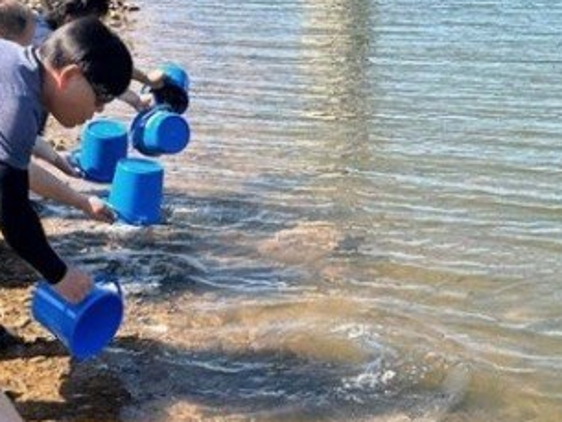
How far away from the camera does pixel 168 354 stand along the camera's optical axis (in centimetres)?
415

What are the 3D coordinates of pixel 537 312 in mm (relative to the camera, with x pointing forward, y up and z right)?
(4434, -422, 1072)

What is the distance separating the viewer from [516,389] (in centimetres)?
381

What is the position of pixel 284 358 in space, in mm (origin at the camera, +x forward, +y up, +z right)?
(4127, -571, 14)

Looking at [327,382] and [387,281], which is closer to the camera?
[327,382]

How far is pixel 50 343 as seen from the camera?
13.8ft

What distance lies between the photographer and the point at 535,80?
9.08 meters

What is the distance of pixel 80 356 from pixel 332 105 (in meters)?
4.86

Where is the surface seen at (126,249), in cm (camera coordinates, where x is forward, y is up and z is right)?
(528, -19, -78)

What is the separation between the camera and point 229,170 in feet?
21.6

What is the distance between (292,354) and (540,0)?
1139 centimetres

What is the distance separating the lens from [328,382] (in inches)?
155

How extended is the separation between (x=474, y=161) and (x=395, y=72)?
10.5ft

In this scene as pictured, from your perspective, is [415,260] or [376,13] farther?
[376,13]

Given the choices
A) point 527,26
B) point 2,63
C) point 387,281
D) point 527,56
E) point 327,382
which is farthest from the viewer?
point 527,26

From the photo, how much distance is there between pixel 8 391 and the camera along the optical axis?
379 cm

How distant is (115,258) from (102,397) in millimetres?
1435

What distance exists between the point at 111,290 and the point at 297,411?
78cm

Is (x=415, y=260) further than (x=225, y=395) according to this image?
Yes

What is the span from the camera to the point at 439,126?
756 cm

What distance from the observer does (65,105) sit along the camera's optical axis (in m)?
3.33

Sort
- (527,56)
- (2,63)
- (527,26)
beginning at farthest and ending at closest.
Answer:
1. (527,26)
2. (527,56)
3. (2,63)

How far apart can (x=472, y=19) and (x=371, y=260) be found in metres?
8.57
